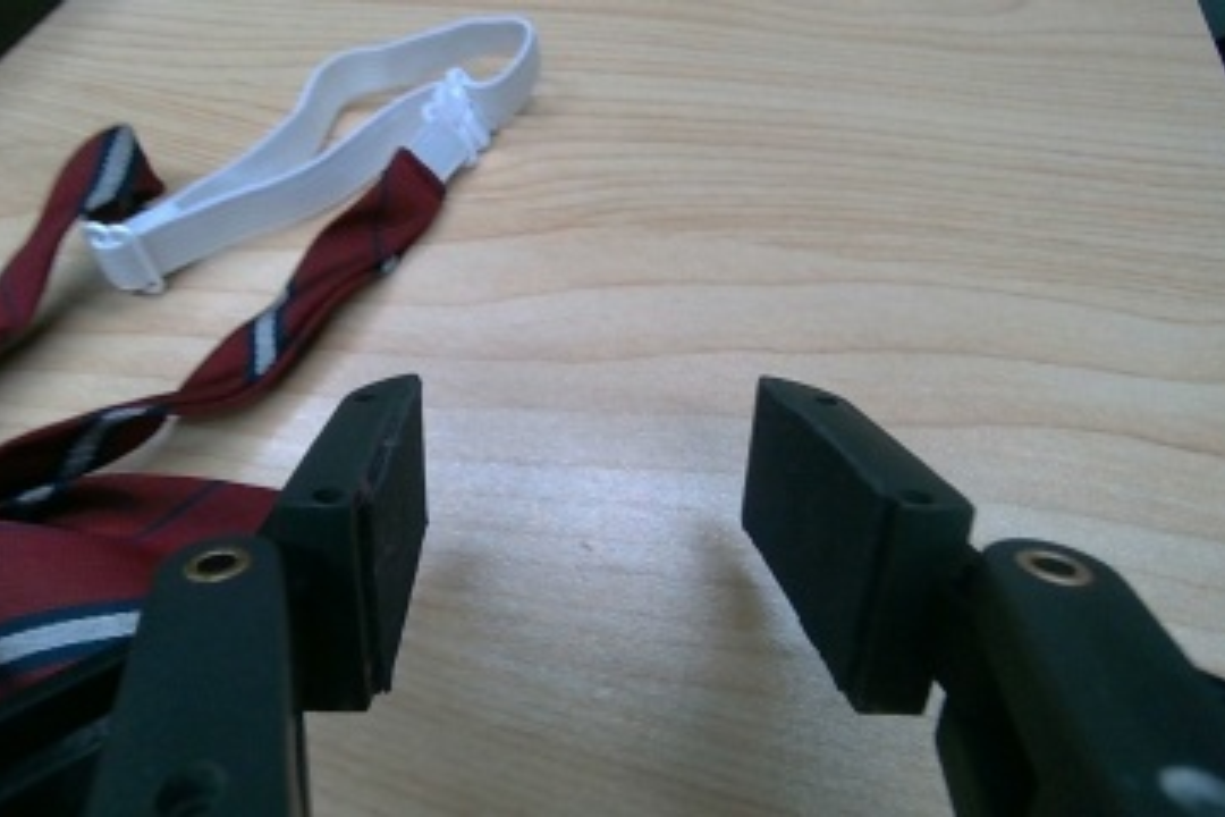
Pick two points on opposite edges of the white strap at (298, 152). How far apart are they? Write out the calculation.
True span ≈ 9.9 cm
Edge pixels: (86, 235), (540, 59)
Span in the image = √((540 − 86)² + (235 − 59)²) = 487 px
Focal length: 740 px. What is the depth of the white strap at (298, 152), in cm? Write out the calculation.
Distance from the camera = focal length × true span ÷ span in the image = 740 × 9.9 ÷ 487 = 15.0 cm
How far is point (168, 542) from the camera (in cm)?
10.0
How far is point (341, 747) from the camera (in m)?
0.103
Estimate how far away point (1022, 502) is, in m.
0.118
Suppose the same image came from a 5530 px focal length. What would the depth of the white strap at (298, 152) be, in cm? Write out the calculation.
Distance from the camera = focal length × true span ÷ span in the image = 5530 × 9.9 ÷ 487 = 112.4 cm
